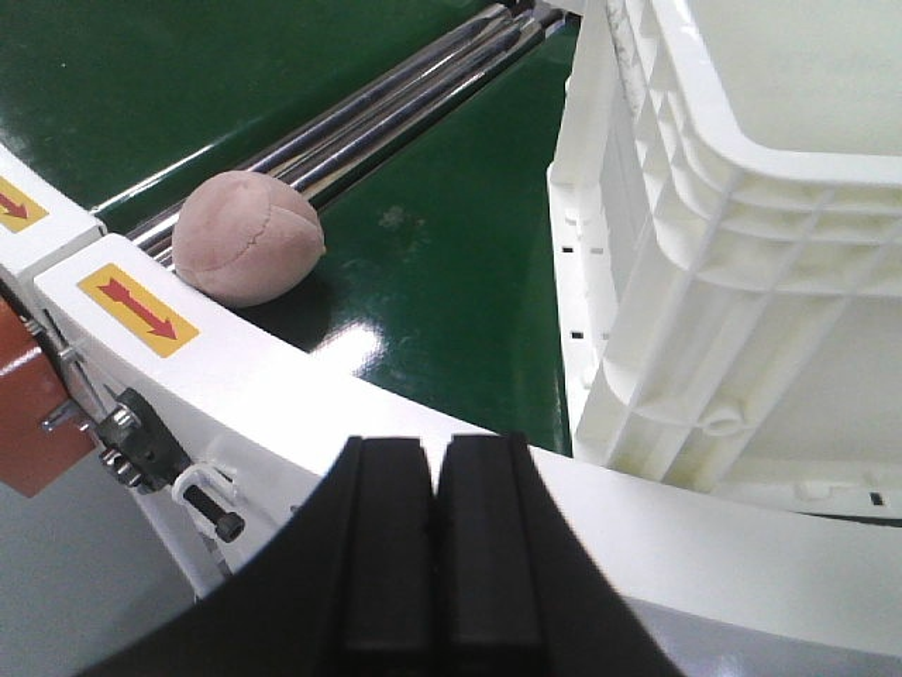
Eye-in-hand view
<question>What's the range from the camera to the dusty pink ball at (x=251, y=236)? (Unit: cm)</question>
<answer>39.7 centimetres</answer>
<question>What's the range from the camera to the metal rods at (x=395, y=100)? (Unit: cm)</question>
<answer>60.7 centimetres</answer>
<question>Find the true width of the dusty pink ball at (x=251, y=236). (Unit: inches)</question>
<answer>3.2 inches</answer>
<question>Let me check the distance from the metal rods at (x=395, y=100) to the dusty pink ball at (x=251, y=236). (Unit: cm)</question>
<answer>26.1 centimetres</answer>
